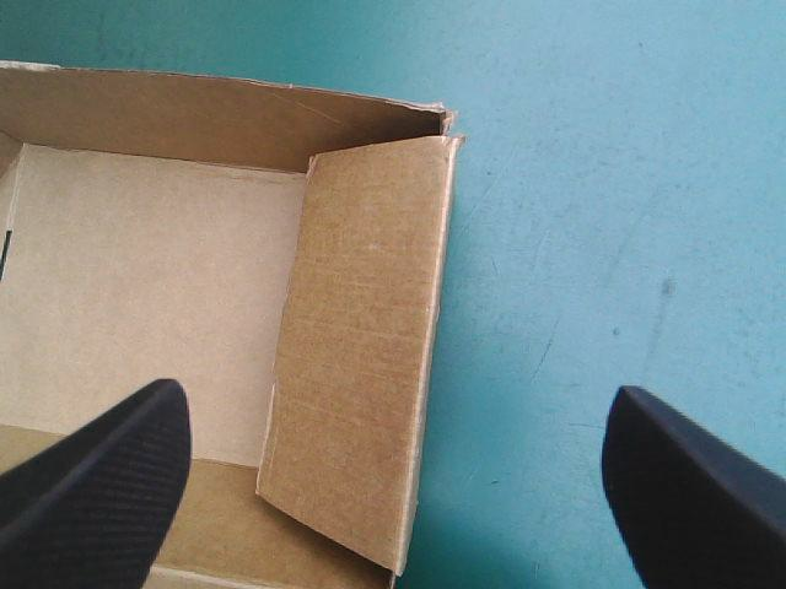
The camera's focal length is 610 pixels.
**Is the teal-green cover at pixel (614, 184) over to the left of my hand?**
No.

**How must the tray at pixel (149, 271) translate in the camera frame (left/right, up/down, forward/back) to arrive where the teal-green cover at pixel (614, 184) is? Answer in millimetres.**
Right by 277 millimeters, up by 51 millimeters, back by 18 millimeters.

